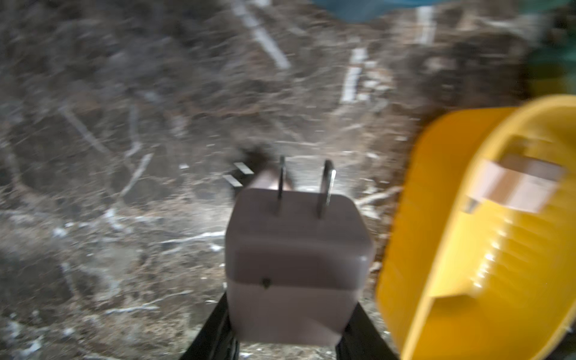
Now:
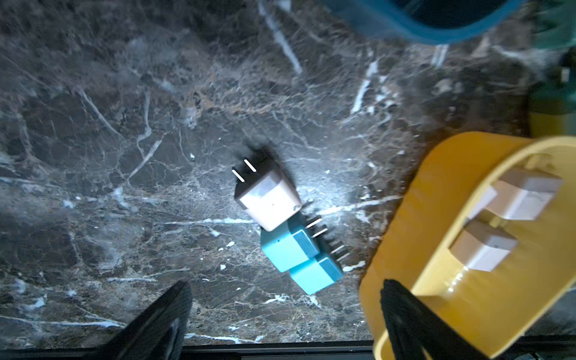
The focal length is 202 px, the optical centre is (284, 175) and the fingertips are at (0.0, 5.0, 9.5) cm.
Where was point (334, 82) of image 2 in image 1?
[321, 73]
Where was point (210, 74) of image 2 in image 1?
[194, 79]
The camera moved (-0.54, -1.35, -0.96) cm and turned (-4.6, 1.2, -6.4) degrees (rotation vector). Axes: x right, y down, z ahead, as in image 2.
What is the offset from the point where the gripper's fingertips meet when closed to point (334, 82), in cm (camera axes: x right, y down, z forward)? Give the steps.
Same point in image 1: (321, 73)
Lens distortion: small
With the camera's turn undone = (321, 73) rotated by (4.6, -1.2, 6.4) degrees = (331, 57)
Disparity in y = 57 − 82 = -25 px
Pixels from centre = 57 − 175 = -118 px
Depth = (focal length × move down − pixels from centre × move ahead) ÷ disparity = (202 × (-1.35) − (-118) × (-0.96)) ÷ (-25) = (-272.7 − 113.28) ÷ (-25) = -385.98 ÷ (-25) = 15.4 cm
Right of the camera ≈ 3.8 cm
Down from the camera ≈ -6.7 cm
From the fingertips = (right, down, depth) − fingertips = (3.8, -6.7, 15.4) − (0.0, 5.0, 9.5) = (3.8, -11.7, 5.9) cm
Would closing now pinch that exact spot? no
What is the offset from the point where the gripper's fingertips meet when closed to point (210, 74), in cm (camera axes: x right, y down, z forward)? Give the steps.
Same point in image 1: (194, 79)
Lens distortion: small
With the camera's turn undone = (194, 79) rotated by (4.6, -1.2, 6.4) degrees = (198, 47)
Disparity in y = 47 − 74 = -27 px
Pixels from centre = 47 − 175 = -128 px
Depth = (focal length × move down − pixels from centre × move ahead) ÷ disparity = (202 × (-1.35) − (-128) × (-0.96)) ÷ (-27) = (-272.7 − 122.88) ÷ (-27) = -395.58 ÷ (-27) = 14.7 cm
Right of the camera ≈ -5.4 cm
Down from the camera ≈ -6.9 cm
From the fingertips = (right, down, depth) − fingertips = (-5.4, -6.9, 14.7) − (0.0, 5.0, 9.5) = (-5.4, -11.9, 5.2) cm
Would closing now pinch that exact spot? no
